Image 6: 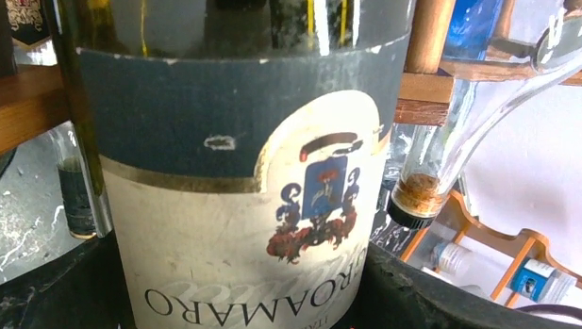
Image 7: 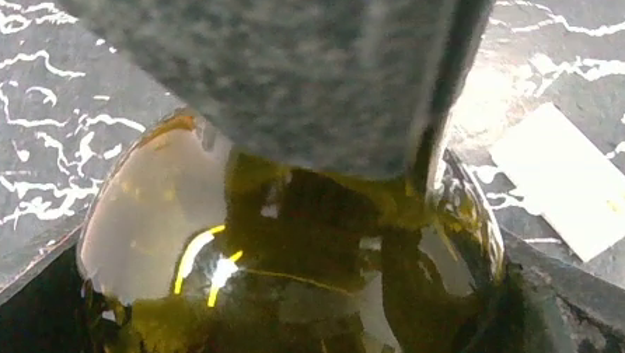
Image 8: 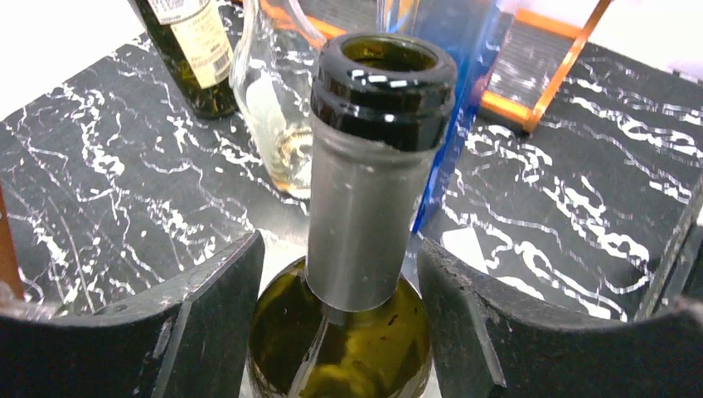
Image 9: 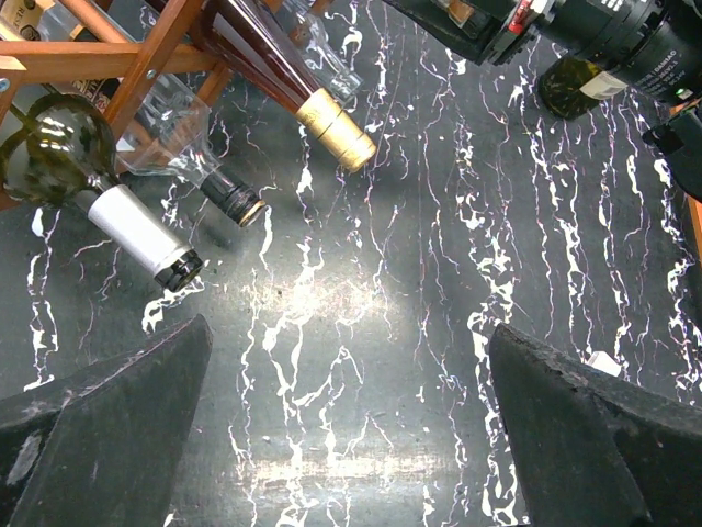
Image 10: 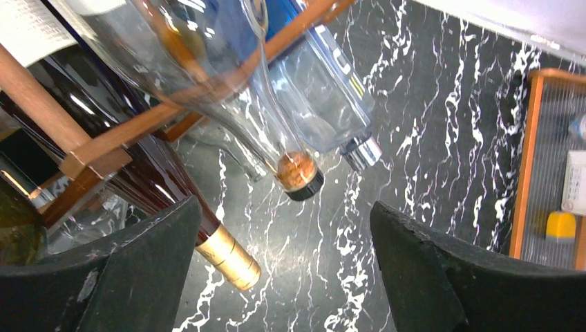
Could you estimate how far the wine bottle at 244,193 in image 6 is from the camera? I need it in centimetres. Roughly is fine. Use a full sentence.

The camera depth at the wine bottle at 244,193 in image 6 is 7 cm.

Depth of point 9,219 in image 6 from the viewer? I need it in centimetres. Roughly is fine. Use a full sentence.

The depth of point 9,219 in image 6 is 27 cm.

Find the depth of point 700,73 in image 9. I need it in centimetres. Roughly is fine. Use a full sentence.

Seen from the camera, point 700,73 in image 9 lies at a depth of 28 cm.

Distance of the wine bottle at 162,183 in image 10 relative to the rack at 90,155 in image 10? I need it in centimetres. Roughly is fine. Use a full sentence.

distance from the rack at 90,155 in image 10 to the wine bottle at 162,183 in image 10 is roughly 9 cm

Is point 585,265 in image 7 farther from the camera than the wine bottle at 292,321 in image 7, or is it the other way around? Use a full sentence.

Comparing how far point 585,265 in image 7 and the wine bottle at 292,321 in image 7 are from the camera, the farther is point 585,265 in image 7.

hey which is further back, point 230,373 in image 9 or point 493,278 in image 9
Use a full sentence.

Ranking point 230,373 in image 9 and point 493,278 in image 9 by depth, the farther comes out as point 493,278 in image 9.

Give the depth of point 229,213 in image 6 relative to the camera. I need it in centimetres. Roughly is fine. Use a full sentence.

The camera is separated from point 229,213 in image 6 by 7 cm.

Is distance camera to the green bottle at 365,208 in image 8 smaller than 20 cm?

yes

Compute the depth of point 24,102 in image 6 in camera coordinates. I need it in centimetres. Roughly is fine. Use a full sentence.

The range from the camera to point 24,102 in image 6 is 8 cm.

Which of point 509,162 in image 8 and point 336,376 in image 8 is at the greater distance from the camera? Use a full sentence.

Comparing how far point 509,162 in image 8 and point 336,376 in image 8 are from the camera, the farther is point 509,162 in image 8.

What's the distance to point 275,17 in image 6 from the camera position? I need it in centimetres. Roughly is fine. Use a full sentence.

The picture puts point 275,17 in image 6 at a depth of 6 cm.

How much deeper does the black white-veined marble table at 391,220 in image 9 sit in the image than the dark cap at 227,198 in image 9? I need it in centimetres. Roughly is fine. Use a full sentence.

The difference in camera distance, the black white-veined marble table at 391,220 in image 9 minus the dark cap at 227,198 in image 9, is 13 cm.

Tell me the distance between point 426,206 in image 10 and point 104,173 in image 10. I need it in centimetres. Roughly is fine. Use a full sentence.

As the crow flies, point 426,206 in image 10 to point 104,173 in image 10 is 46 cm.

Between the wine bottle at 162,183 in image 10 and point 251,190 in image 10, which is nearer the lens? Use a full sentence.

Depth-wise, of point 251,190 in image 10 and the wine bottle at 162,183 in image 10, the nearer is the wine bottle at 162,183 in image 10.

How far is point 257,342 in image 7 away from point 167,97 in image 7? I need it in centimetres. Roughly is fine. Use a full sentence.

The real-world distance between point 257,342 in image 7 and point 167,97 in image 7 is approximately 27 cm.

